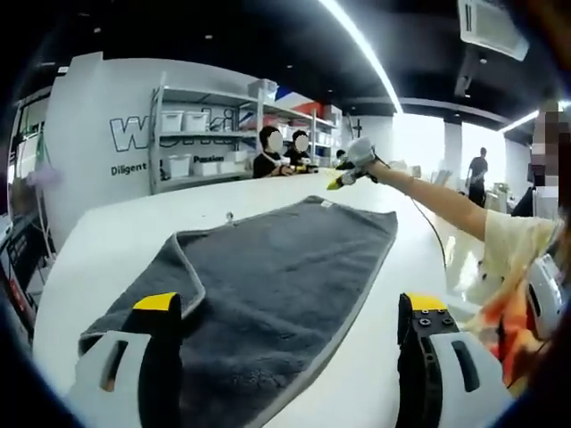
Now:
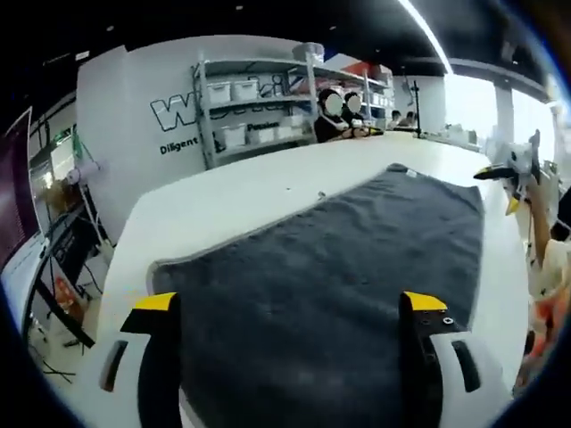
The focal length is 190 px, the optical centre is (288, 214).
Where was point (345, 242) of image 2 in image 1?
[231, 257]
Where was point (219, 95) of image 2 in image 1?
[171, 124]
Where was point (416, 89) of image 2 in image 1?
[359, 128]
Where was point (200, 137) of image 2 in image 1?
[148, 164]
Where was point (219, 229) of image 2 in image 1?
[140, 243]
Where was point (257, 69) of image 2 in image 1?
[211, 101]
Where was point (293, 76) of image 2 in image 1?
[245, 111]
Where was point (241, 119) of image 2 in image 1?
[188, 149]
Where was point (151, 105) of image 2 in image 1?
[110, 123]
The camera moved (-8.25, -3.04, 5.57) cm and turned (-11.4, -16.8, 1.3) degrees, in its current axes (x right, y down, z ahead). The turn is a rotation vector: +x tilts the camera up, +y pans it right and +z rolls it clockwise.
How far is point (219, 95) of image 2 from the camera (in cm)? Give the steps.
Match in image 1: (171, 124)
Lens distortion: too large to triangulate
Depth by eye ≈ 165.1 cm
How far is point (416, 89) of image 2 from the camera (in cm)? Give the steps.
Match in image 1: (359, 128)
Lens distortion: too large to triangulate
Depth by eye ≈ 145.5 cm
